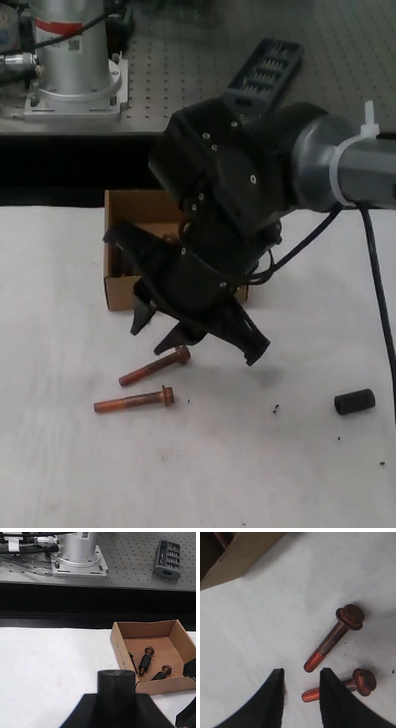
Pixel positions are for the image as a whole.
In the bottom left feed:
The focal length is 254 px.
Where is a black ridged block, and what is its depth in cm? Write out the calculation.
Pixel: (168, 559)
Edges: (155, 558), (179, 561)
Span in pixels = √((179 - 155)² + (561 - 558)²) = 24 px
Actual span ≈ 6.8 cm
Depth = focal length · actual span / span in pixels = 254 · 6.8 / 24 = 72.0 cm
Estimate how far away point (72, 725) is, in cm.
8.7
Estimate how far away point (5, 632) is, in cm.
49.7
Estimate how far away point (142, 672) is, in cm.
47.7
